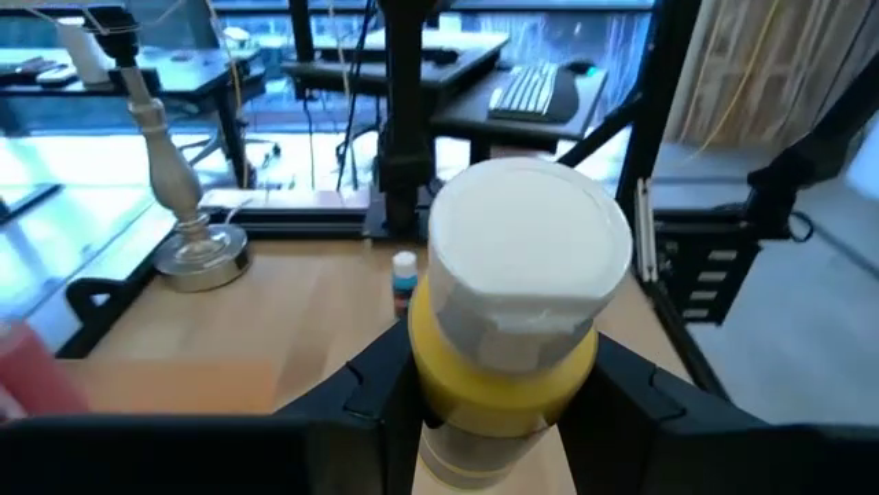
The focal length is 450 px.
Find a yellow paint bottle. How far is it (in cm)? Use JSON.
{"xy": [529, 246], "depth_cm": 5.8}
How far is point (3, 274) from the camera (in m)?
1.972
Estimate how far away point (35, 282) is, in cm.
193.2
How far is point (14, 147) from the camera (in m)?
3.070
